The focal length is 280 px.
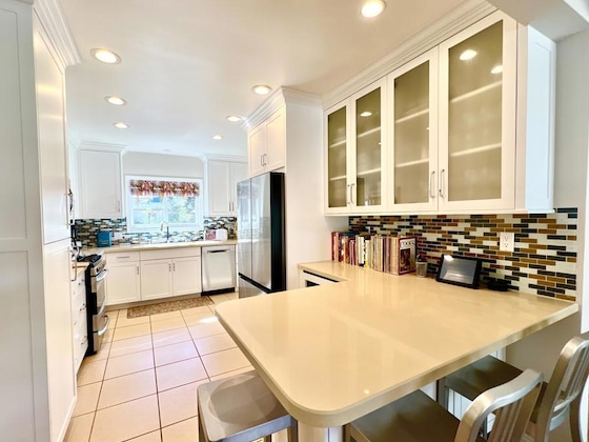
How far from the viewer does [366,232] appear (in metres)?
2.65

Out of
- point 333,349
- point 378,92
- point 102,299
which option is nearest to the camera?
point 333,349

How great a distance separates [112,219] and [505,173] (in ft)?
15.8

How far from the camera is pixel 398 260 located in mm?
2068

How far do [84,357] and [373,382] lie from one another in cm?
288

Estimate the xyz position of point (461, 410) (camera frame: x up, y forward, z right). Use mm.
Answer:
(-980, 1453, 853)

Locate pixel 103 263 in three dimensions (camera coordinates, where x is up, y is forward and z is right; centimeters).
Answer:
(-48, 298, -214)

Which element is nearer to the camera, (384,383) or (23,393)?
(384,383)

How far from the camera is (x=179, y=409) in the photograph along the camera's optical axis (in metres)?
1.82

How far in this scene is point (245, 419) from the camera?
943 millimetres

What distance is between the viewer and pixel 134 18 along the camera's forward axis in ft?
4.77

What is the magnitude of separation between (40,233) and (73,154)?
10.5 feet

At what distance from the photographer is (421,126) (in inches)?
69.9

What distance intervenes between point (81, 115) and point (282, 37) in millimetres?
2432

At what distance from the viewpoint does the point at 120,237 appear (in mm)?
4278

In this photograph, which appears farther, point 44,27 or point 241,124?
point 241,124

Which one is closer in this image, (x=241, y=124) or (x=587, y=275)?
(x=587, y=275)

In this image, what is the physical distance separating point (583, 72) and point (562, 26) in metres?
0.24

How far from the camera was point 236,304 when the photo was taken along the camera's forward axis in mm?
1354

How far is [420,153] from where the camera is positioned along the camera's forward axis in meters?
1.79

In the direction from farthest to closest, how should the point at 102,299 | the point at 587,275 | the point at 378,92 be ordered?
the point at 102,299 → the point at 378,92 → the point at 587,275

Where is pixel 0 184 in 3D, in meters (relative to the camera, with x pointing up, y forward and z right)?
(0.15, 1.11, -1.24)

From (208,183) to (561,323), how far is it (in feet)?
14.6
